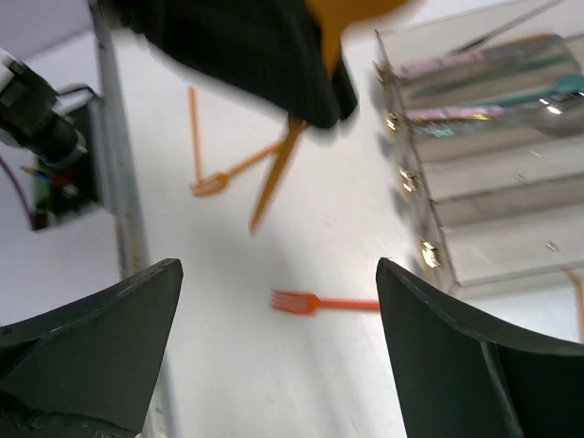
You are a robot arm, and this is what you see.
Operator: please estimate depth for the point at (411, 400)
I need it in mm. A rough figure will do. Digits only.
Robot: 107
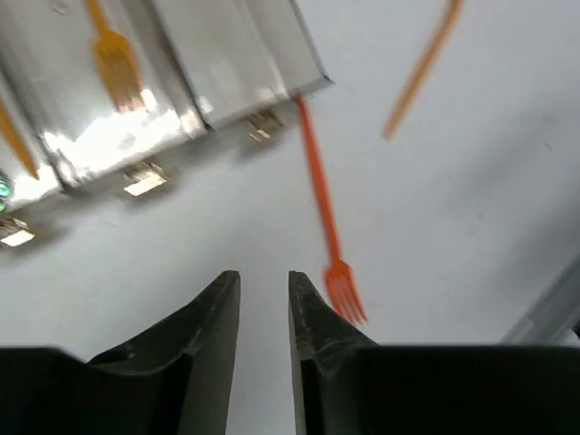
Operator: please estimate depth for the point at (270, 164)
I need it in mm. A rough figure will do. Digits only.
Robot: 305
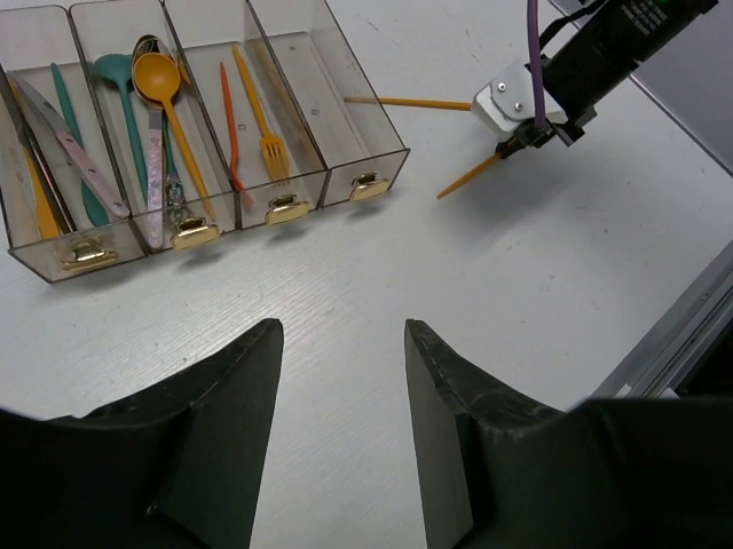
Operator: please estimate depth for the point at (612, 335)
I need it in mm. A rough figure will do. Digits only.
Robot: 451
